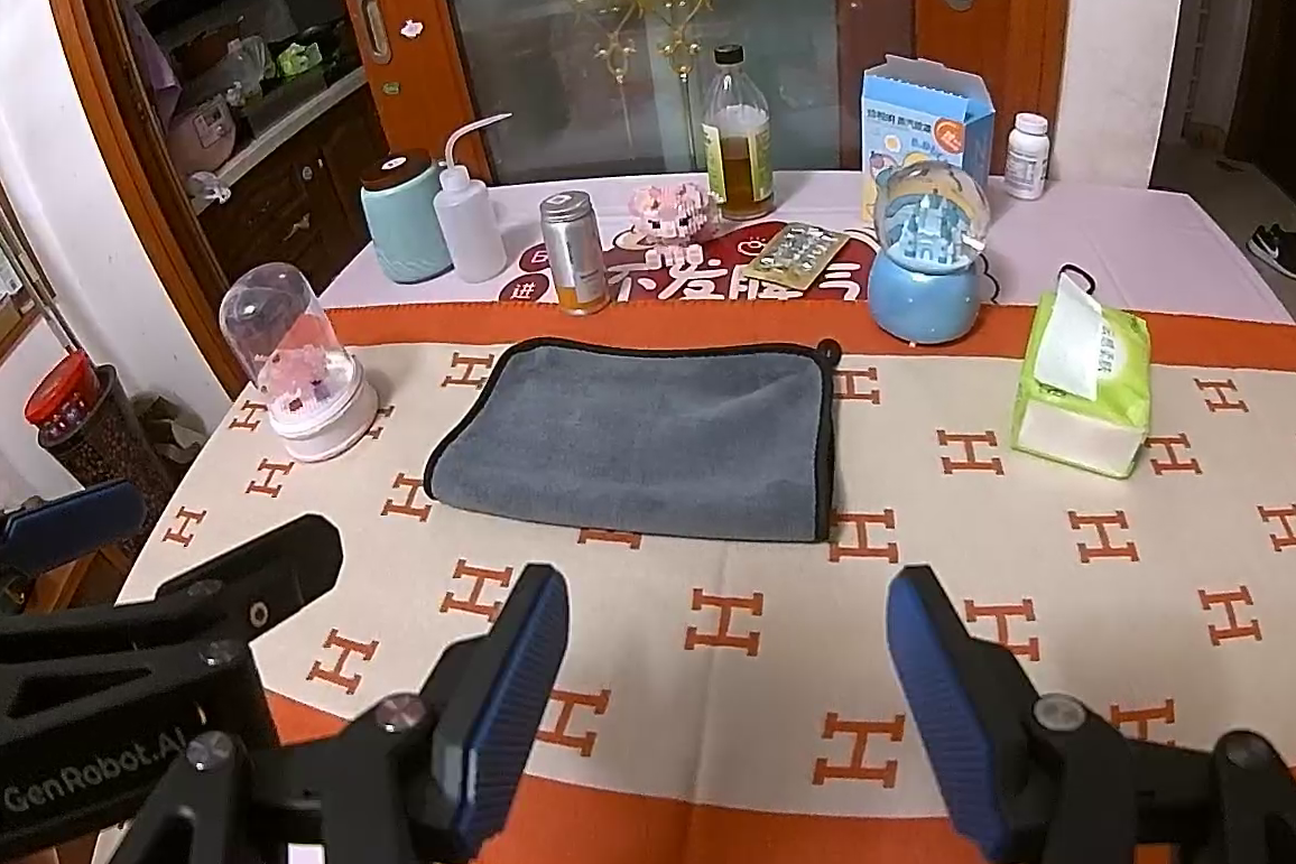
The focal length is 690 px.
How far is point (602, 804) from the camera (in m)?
0.33
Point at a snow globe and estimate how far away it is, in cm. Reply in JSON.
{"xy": [316, 389], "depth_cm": 53.3}
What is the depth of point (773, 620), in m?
0.41
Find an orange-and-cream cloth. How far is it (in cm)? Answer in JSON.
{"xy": [727, 778], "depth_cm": 33.8}
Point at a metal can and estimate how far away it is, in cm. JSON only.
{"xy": [571, 226], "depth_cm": 60.0}
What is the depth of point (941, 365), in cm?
56.4
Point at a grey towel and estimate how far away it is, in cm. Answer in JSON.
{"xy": [690, 444], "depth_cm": 50.8}
